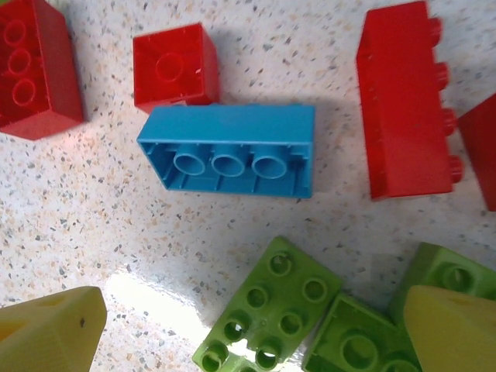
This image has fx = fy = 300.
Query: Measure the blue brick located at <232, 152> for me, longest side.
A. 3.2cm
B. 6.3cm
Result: B
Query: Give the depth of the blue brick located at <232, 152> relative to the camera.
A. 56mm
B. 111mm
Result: B
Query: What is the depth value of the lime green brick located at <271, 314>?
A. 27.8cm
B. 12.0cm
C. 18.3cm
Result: B
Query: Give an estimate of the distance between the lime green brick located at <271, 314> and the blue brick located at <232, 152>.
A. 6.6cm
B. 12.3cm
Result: A
